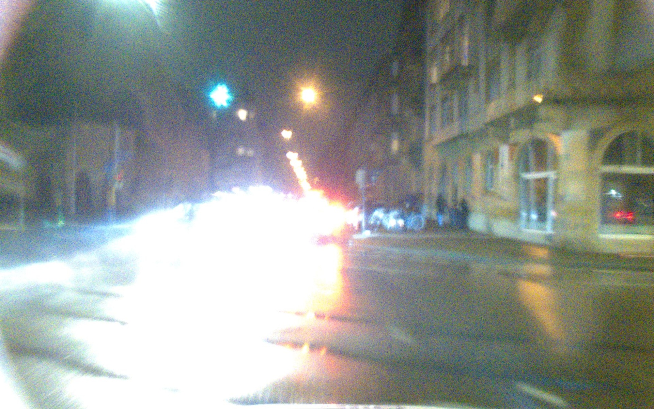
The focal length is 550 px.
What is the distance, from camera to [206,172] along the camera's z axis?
70643mm

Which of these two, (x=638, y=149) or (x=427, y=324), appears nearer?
(x=427, y=324)

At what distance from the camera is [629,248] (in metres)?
17.2

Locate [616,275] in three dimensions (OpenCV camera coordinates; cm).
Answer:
(896, 223, 1737)

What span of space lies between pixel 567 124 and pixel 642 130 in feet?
7.17

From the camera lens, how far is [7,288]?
8883mm

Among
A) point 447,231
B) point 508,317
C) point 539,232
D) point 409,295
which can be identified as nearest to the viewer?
point 508,317

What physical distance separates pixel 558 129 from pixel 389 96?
115 feet

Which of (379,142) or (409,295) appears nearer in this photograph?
(409,295)

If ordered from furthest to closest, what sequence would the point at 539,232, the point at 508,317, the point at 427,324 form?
the point at 539,232
the point at 508,317
the point at 427,324

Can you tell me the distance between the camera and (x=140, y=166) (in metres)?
58.1

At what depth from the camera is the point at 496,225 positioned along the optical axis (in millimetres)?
24853

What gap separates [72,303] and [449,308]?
5.36 meters

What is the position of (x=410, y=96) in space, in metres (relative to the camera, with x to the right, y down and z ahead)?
(5.92, -7.48, 41.39)

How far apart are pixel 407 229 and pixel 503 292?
19.1m

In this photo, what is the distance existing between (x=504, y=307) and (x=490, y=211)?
60.3 feet

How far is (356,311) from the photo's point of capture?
24.4ft

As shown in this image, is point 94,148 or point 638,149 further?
point 94,148

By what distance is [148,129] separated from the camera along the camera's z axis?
196 ft

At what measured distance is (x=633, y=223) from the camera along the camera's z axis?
17488mm

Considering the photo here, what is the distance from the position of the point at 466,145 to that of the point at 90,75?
3908 centimetres

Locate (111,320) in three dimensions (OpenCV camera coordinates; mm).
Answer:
(-2757, 1412, 6857)

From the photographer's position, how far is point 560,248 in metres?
18.0
